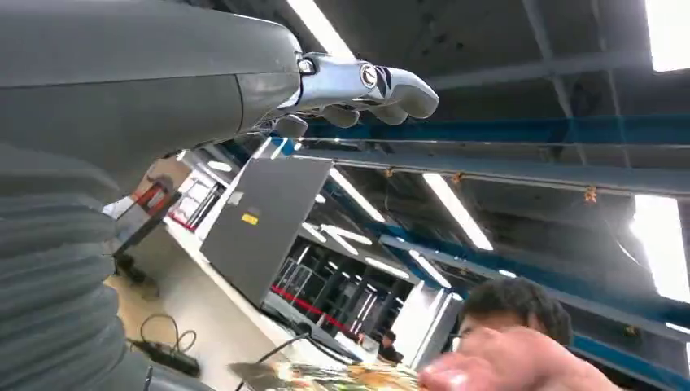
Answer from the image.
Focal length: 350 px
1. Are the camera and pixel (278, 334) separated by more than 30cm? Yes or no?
Yes
